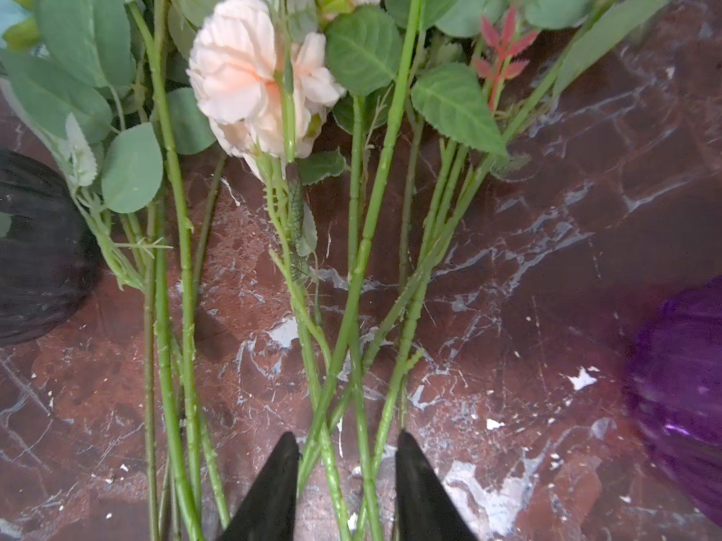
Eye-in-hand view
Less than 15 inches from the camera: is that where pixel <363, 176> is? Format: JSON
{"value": true}
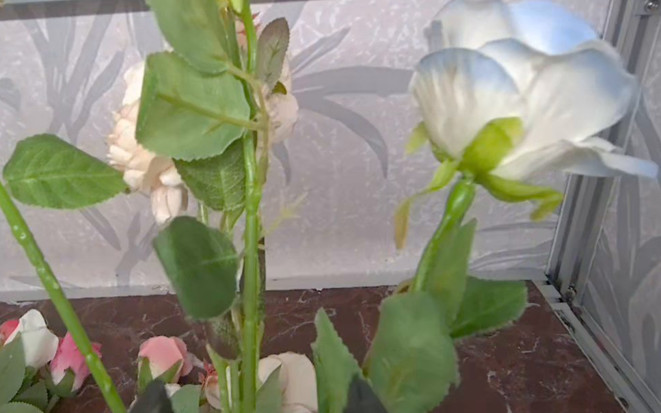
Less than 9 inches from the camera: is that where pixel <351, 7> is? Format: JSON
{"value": false}
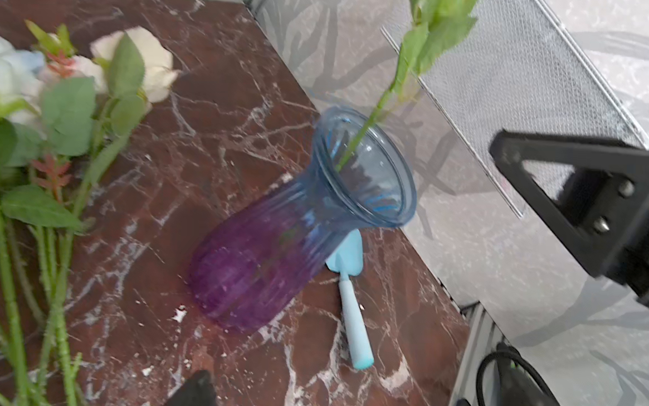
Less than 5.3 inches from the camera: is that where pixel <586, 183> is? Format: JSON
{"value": false}
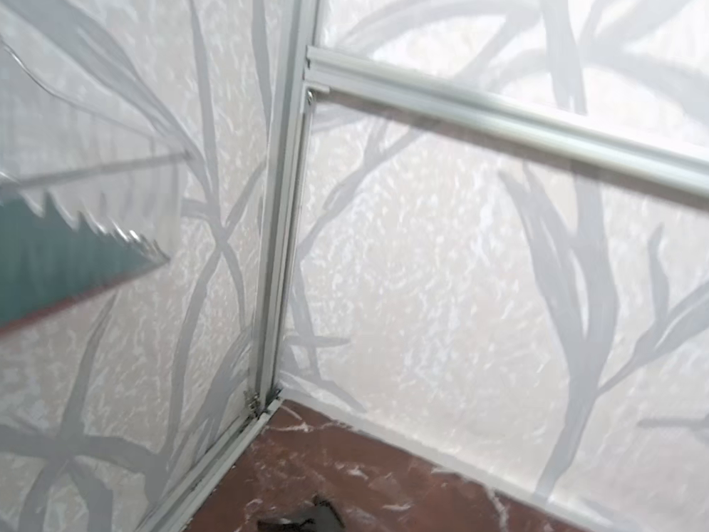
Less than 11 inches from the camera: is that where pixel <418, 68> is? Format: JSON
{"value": false}
